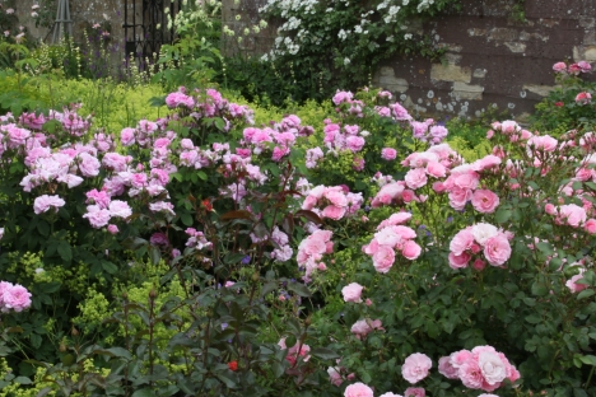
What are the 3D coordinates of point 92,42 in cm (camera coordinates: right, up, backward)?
(-294, 224, -1155)

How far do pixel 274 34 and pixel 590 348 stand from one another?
23.8ft

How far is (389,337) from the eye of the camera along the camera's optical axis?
2.42 metres

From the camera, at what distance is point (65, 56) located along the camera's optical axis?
1019cm

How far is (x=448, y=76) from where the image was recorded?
8131 millimetres

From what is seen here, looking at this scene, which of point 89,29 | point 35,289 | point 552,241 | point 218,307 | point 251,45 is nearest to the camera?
point 218,307

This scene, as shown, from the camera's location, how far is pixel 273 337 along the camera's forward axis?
2.78 m

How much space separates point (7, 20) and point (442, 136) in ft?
33.2

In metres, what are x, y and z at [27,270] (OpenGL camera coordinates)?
(-0.97, -0.26, -2.88)

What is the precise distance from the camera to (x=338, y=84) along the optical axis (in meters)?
8.77

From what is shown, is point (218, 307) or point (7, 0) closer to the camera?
point (218, 307)

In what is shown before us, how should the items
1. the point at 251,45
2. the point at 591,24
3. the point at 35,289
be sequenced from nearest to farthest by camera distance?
1. the point at 35,289
2. the point at 591,24
3. the point at 251,45

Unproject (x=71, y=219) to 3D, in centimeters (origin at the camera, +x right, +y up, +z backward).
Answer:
(-89, -8, -318)

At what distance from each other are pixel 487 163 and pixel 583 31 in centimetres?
532

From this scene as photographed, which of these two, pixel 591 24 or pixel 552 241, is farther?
pixel 591 24

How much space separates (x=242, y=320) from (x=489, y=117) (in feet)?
20.1

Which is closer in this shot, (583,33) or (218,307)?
(218,307)

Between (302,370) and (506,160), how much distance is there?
1.02m

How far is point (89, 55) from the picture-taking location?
1090 cm

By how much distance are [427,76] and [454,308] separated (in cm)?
618

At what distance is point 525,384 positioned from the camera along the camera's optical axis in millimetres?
2366

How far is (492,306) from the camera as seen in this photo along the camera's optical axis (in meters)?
2.35

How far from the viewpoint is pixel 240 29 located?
963 centimetres
